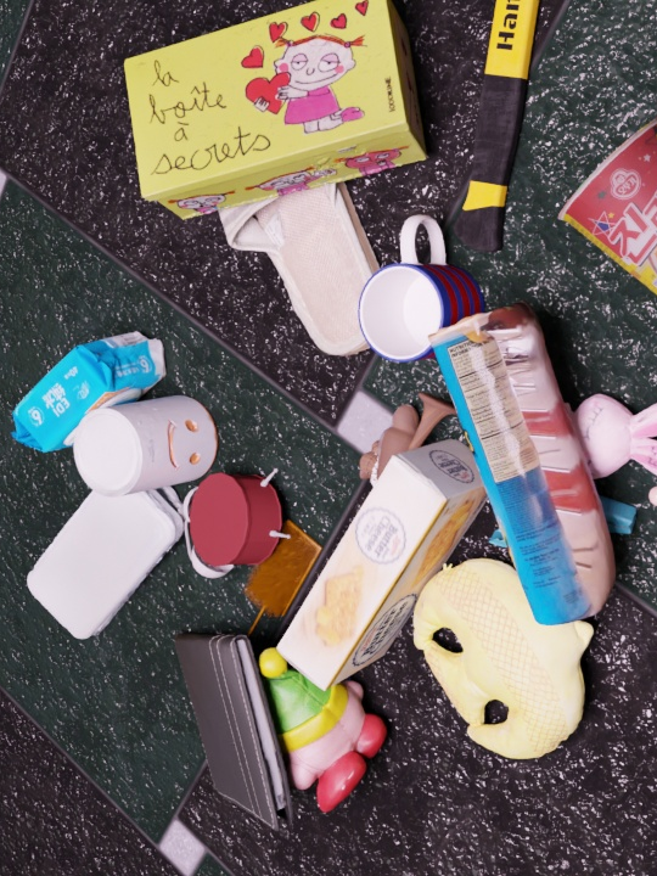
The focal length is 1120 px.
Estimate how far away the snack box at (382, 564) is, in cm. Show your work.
Endpoints: (462, 442), (309, 679)
Physical span: about 23.1 cm
Apparent span = sqrt((462 - 309)^2 + (679 - 442)^2) = 282 px
Distance = focal length * physical span / apparent span = 1120 * 23.1 / 282 = 91.7 cm
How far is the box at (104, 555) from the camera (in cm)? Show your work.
Endpoints: (156, 490), (51, 615)
Physical span: about 16.1 cm
Apparent span = sqrt((156 - 51)^2 + (615 - 490)^2) = 163 px
Distance = focal length * physical span / apparent span = 1120 * 16.1 / 163 = 110.6 cm
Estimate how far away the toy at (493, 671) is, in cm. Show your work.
Endpoints: (503, 561), (504, 757)
Physical span: about 15.7 cm
Apparent span = sqrt((504 - 503)^2 + (757 - 561)^2) = 196 px
Distance = focal length * physical span / apparent span = 1120 * 15.7 / 196 = 89.7 cm
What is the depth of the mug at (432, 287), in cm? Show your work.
Endpoints: (372, 349), (465, 271)
Physical span: about 9.6 cm
Apparent span = sqrt((465 - 372)^2 + (349 - 271)^2) = 121 px
Distance = focal length * physical span / apparent span = 1120 * 9.6 / 121 = 88.9 cm
